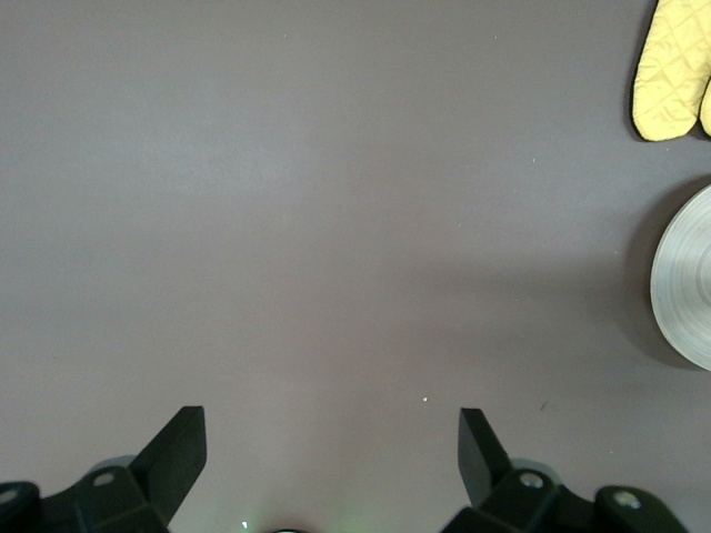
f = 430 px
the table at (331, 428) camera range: 27 in
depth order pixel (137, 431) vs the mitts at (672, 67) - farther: pixel (137, 431)
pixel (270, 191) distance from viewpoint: 25 in
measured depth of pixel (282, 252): 25 in
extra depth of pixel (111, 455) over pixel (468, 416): 21 in
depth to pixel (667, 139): 24 in
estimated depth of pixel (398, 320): 26 in
